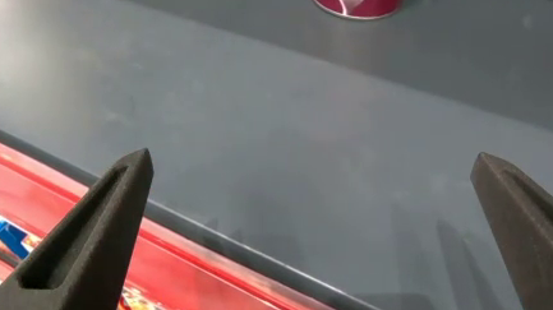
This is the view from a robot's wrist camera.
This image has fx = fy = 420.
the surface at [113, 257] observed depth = 93 millimeters
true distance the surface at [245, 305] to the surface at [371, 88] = 145 millimeters
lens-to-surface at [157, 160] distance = 209 millimeters
